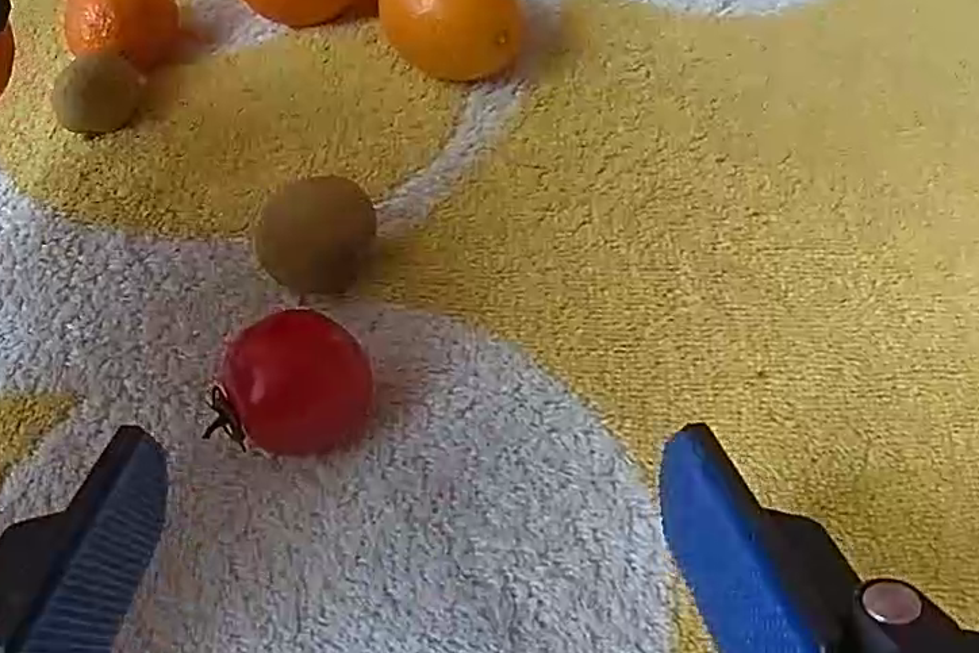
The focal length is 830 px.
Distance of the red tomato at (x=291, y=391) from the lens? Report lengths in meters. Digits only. 0.155
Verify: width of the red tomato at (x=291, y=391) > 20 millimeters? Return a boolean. True
